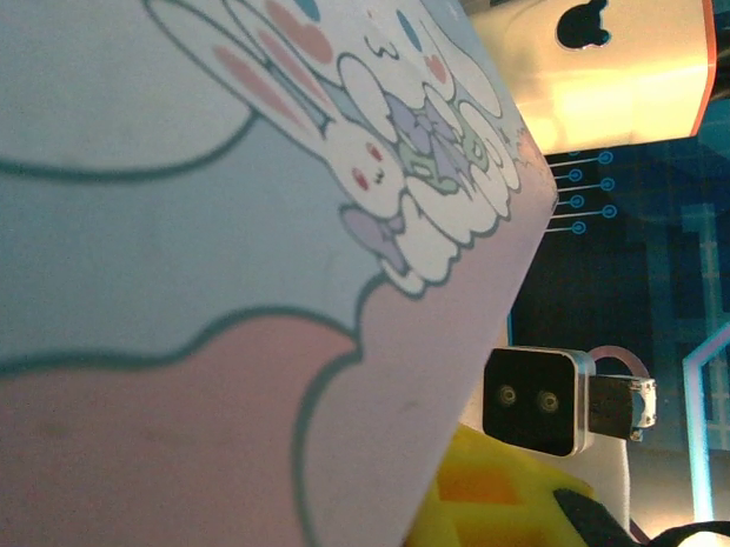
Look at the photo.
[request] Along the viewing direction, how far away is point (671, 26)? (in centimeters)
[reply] 33.7
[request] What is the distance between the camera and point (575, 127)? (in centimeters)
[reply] 40.9
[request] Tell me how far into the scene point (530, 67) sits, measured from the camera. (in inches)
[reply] 15.3
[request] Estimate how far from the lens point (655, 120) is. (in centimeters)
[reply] 38.5
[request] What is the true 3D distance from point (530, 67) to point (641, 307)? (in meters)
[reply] 0.363
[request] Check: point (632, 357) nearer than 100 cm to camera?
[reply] Yes
